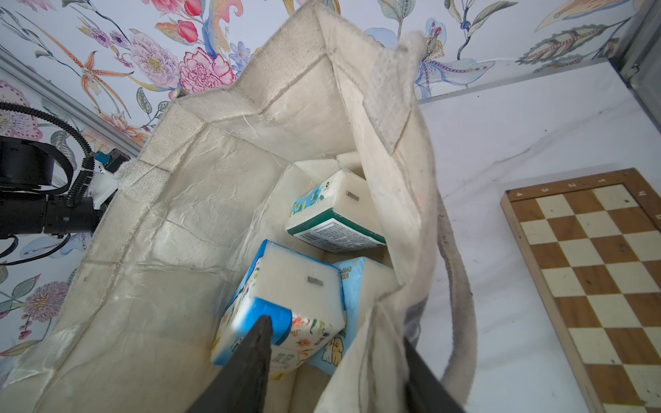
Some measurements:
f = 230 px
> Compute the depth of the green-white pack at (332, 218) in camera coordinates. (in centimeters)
23.5 centimetres
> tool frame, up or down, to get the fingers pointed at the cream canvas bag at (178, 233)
down
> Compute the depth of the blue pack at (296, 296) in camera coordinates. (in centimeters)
19.6 centimetres
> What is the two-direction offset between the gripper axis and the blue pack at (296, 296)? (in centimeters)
left 2.3 centimetres / down 7.0 centimetres
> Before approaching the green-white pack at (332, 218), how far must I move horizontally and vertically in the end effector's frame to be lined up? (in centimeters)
right 0.8 centimetres / down 3.4 centimetres
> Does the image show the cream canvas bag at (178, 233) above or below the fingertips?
above
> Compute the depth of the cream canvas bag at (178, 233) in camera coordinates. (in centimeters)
25.3 centimetres
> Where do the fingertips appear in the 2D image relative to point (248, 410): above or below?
above
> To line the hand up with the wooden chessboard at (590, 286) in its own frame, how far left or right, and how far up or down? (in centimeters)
right 26.0 centimetres / down 8.6 centimetres
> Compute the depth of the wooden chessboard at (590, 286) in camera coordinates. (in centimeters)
22.6 centimetres
